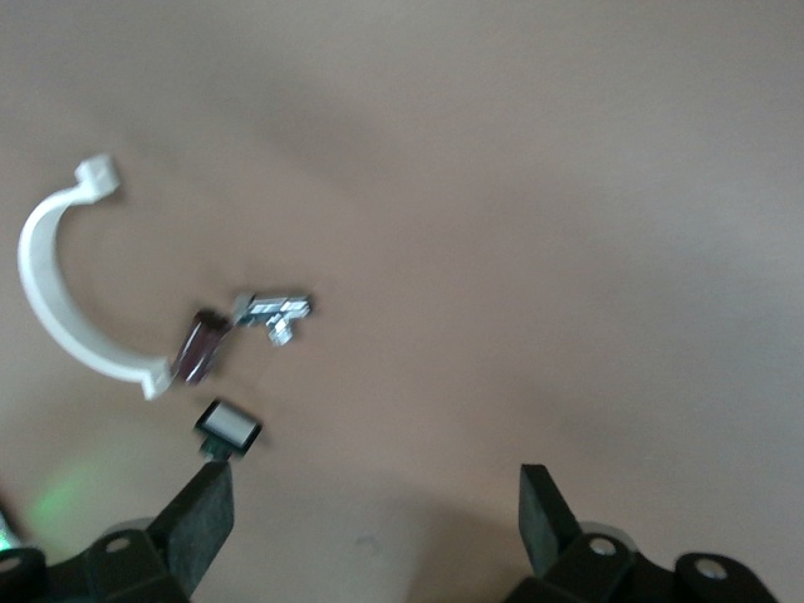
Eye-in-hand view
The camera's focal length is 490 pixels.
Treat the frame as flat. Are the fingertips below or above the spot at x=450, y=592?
above

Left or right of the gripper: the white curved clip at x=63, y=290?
left

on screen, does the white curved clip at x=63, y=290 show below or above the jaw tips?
above

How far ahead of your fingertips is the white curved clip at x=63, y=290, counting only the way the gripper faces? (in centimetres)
approx. 26.0cm

